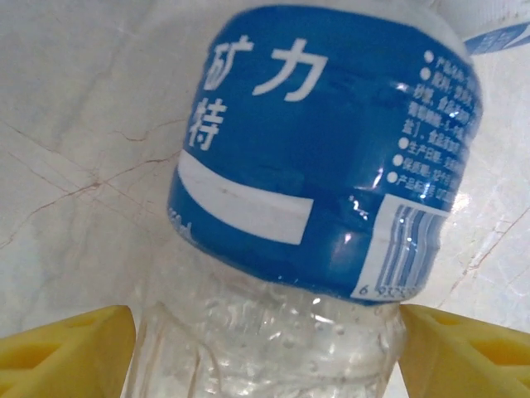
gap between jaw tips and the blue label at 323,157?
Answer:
About 2.4 inches straight-line.
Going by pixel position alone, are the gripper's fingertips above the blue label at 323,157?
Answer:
No.
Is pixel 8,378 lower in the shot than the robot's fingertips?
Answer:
Yes.
